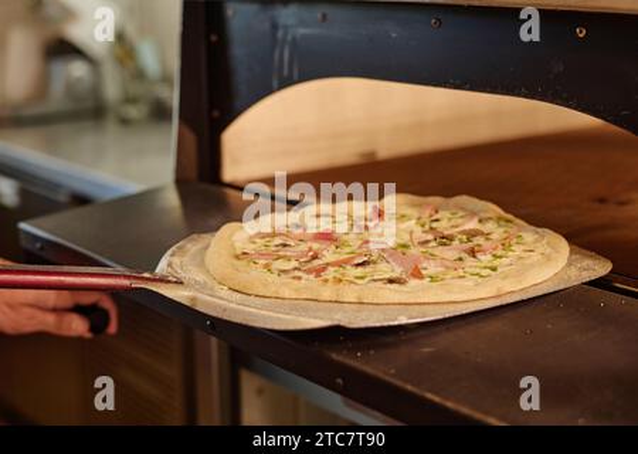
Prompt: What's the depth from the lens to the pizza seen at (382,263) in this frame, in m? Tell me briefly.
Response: Close to 1.25 metres.

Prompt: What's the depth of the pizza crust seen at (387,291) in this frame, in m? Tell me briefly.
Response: Close to 1.16 metres.

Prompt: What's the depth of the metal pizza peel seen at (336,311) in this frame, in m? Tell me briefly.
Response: Close to 1.14 metres.

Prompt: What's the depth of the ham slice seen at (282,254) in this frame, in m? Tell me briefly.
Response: Close to 1.28 metres.

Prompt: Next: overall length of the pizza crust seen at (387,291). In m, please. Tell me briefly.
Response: It's 0.30 metres long.

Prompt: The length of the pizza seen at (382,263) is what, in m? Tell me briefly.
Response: My estimate is 0.33 metres.

